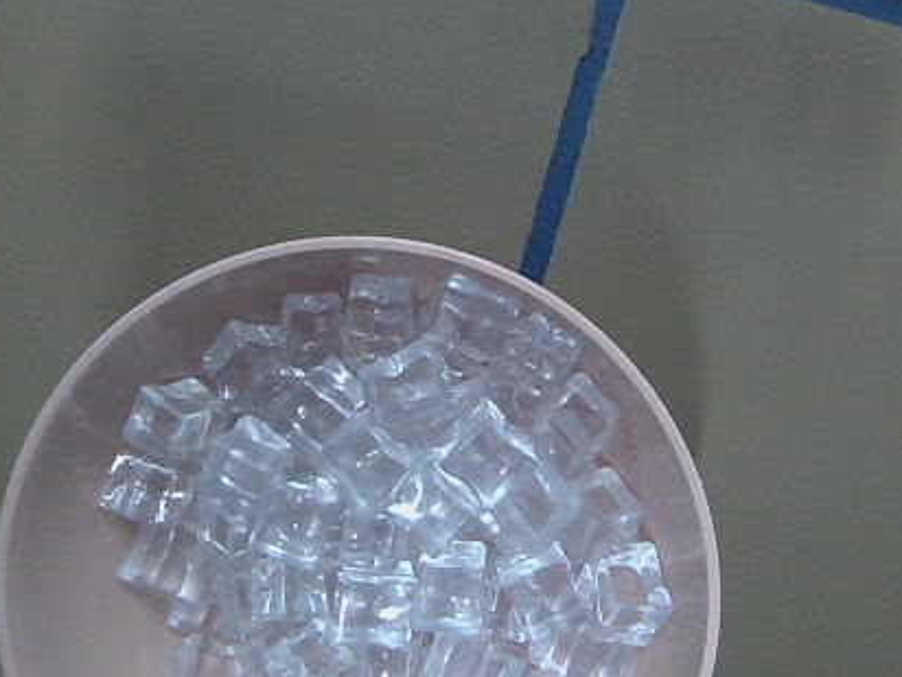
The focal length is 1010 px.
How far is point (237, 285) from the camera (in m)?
0.296
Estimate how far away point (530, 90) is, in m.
0.370
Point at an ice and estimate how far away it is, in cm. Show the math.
Position in the image: (178, 415)
Edges: (156, 458), (195, 380)
Span in pixels = sqrt((195 - 156)^2 + (458 - 380)^2) = 87 px
True span: about 2.7 cm
Distance = focal length * true span / span in pixels = 1010 * 2.7 / 87 = 31.3 cm
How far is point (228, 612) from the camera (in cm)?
33.2
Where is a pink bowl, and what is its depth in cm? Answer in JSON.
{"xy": [82, 643], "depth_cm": 31.3}
